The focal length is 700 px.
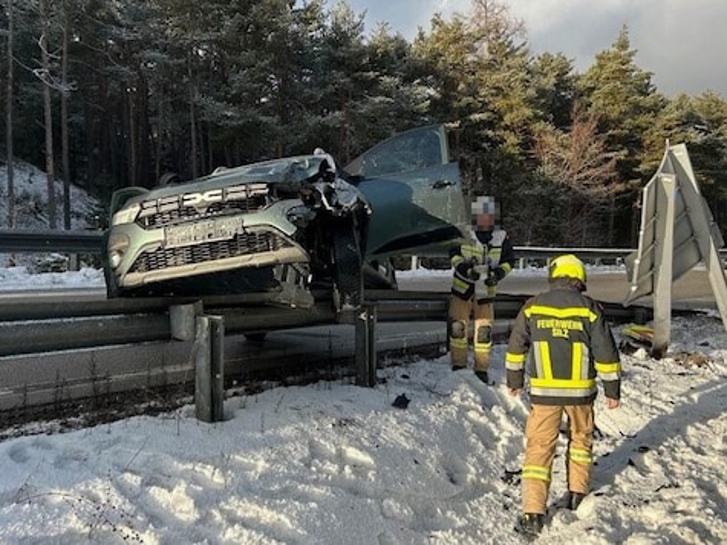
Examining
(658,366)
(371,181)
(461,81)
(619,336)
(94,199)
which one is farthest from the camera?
(94,199)

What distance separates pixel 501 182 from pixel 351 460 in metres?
32.8

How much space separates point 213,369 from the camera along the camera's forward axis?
404 cm

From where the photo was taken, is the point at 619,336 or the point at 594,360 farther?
the point at 619,336

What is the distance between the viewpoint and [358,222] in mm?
5104

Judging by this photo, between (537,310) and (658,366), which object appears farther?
(658,366)

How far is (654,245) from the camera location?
822cm

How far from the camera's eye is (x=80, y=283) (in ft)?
39.7

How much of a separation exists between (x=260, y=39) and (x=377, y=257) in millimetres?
24311

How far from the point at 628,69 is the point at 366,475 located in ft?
139

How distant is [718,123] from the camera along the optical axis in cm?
5510

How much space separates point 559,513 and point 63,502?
101 inches

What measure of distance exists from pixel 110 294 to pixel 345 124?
23.7 metres

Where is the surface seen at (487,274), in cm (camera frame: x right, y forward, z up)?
(116, 660, -2)

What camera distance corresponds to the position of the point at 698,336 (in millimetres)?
9954

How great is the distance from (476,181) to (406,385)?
1183 inches

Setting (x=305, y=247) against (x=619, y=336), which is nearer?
(x=305, y=247)

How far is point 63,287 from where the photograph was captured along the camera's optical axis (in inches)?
456

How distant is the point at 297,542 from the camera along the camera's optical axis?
9.75ft

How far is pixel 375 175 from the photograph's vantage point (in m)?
6.52

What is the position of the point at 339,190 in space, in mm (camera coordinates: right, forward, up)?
(-171, 4841, 569)

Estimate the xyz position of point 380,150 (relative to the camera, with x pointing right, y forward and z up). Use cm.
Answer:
(16, 673, 117)

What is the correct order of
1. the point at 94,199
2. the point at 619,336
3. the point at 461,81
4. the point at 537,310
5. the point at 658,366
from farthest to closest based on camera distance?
the point at 94,199 > the point at 461,81 > the point at 619,336 > the point at 658,366 > the point at 537,310
